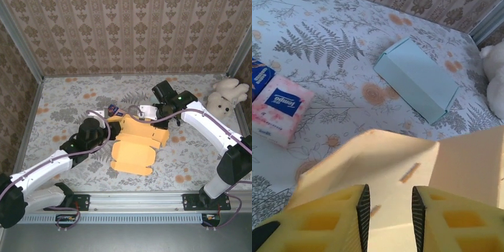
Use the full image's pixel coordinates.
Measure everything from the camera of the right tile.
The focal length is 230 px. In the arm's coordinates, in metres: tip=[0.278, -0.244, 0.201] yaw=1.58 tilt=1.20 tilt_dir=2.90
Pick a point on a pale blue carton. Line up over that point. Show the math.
Pale blue carton: at (419, 82)
Going straight down, the gripper lands at: (289, 249)
Error right in the picture ≈ 0.142 m
Error up in the picture ≈ 0.259 m
Picture right, in the arm's axes = (cos(yaw), sin(yaw)) = (cos(1.58), sin(1.58)) = (-0.009, 1.000)
Picture up, in the arm's axes = (-sin(yaw), cos(yaw)) = (-1.000, -0.009)
Move = error right × picture right + error up × picture up = 0.142 × (-0.009, 1.000) + 0.259 × (-1.000, -0.009) = (-0.260, 0.140) m
New position = tip + move = (0.278, -0.244) + (-0.260, 0.140) = (0.018, -0.104) m
Length of the move = √((-0.260)² + 0.140²) = 0.295 m
Lined up to begin with (within 0.02 m)? 0.295 ≥ 0.02, so no
